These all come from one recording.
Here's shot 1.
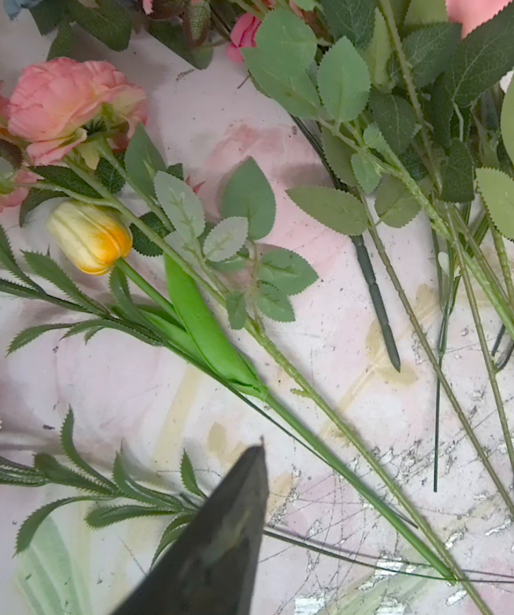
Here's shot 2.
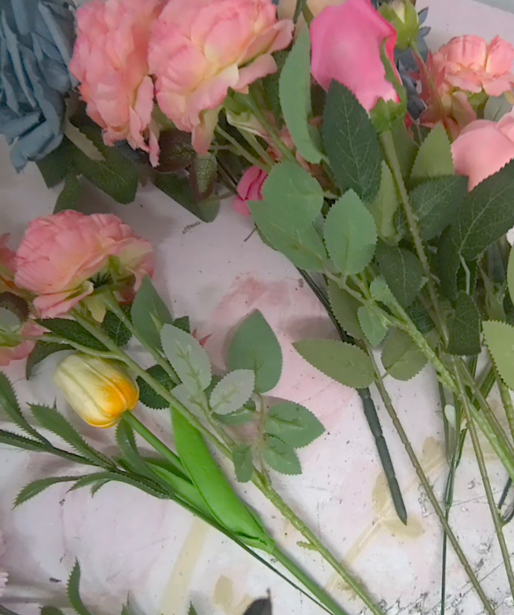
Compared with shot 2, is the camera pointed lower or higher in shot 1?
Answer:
Lower
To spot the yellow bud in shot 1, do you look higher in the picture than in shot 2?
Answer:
Yes
